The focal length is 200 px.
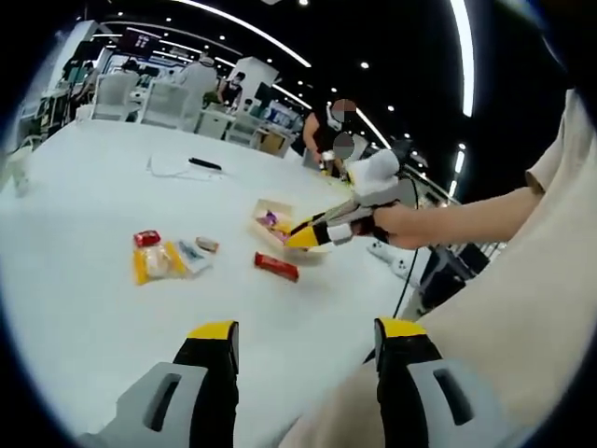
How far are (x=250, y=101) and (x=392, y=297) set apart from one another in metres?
4.463

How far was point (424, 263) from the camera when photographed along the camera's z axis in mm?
992

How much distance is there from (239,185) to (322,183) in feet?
2.675

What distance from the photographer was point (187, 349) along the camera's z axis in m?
0.068

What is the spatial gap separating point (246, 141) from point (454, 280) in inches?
148.92

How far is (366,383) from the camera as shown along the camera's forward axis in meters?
0.217

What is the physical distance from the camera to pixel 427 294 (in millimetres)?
2331

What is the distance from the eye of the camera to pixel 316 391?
0.601 ft

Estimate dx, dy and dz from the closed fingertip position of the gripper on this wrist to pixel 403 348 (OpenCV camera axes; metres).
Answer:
(0.047, 0.003, -0.056)

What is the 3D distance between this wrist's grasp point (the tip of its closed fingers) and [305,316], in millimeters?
187

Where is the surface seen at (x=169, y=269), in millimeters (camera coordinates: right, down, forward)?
(-176, 53, 213)

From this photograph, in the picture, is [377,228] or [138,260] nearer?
[138,260]

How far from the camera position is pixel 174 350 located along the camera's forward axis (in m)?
0.146

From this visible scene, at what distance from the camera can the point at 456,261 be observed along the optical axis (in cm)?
245.8

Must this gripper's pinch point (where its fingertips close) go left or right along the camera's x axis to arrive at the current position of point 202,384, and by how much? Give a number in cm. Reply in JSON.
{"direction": "left", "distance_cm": 3.4}

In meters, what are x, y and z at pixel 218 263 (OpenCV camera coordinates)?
(-0.133, 0.054, 0.289)

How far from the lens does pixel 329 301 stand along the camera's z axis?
0.352 meters

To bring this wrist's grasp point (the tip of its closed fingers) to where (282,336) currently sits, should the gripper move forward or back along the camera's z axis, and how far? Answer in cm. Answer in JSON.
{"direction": "forward", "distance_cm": 11.4}

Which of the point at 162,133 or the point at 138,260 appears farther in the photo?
the point at 162,133

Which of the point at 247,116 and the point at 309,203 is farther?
the point at 247,116

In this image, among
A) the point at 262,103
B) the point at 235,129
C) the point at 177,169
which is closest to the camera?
the point at 177,169

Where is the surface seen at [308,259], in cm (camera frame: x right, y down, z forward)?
(1.1, 6.6, 43.8)

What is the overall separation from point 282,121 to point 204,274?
5.610 meters

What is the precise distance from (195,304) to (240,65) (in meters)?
6.226

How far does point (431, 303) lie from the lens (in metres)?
2.206

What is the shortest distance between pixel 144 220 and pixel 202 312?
0.646 ft

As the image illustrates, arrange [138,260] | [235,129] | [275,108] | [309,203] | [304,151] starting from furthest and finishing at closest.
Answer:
[275,108], [235,129], [304,151], [309,203], [138,260]
